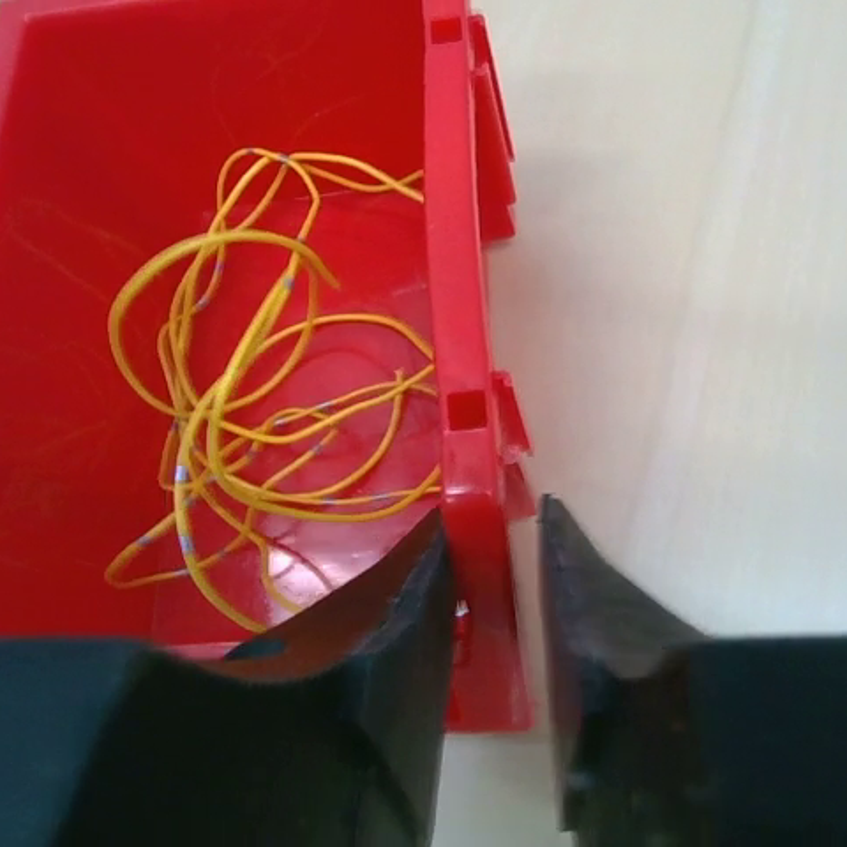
Let me know the depth of the red plastic bin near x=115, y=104. Tell me briefly. Depth: 7.5 inches.
Where is the red plastic bin left-right relative to the gripper fingers, and how far? Tell me briefly. From here, 4.2 inches left.
